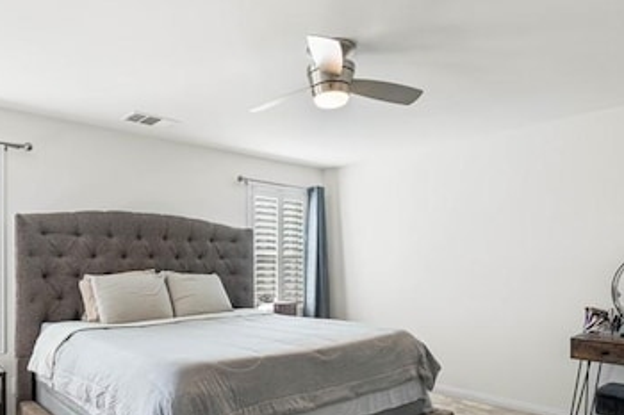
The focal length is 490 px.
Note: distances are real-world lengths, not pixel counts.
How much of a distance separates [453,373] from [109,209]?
12.0 ft

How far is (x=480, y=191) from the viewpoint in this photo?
4.86 m

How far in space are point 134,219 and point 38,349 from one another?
4.58 ft

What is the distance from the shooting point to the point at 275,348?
246cm

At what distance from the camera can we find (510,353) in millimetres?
4499

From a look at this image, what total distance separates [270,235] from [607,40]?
11.8 feet

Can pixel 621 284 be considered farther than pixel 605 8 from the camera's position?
Yes

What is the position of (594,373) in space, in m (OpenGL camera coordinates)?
(2.27, -1.37, -4.07)

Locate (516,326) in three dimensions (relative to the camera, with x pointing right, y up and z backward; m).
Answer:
(1.82, -1.10, -4.50)

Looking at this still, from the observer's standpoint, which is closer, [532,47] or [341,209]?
[532,47]

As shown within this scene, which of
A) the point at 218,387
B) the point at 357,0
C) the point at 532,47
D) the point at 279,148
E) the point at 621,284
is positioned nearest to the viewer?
the point at 218,387

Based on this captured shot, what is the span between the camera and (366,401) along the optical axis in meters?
2.72

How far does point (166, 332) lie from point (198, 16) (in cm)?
186

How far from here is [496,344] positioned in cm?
459

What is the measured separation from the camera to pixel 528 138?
4607 millimetres

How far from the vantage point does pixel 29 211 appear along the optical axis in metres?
3.65

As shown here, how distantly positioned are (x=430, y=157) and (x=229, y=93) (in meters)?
2.52

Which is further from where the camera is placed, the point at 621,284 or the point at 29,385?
the point at 621,284

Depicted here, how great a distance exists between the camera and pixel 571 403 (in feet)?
13.4

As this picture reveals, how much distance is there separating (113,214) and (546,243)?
147 inches

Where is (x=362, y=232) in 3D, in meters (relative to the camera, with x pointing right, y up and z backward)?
(0.57, -0.32, -5.78)

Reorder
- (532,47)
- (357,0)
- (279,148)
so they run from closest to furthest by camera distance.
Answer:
(357,0), (532,47), (279,148)

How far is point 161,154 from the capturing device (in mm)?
4628
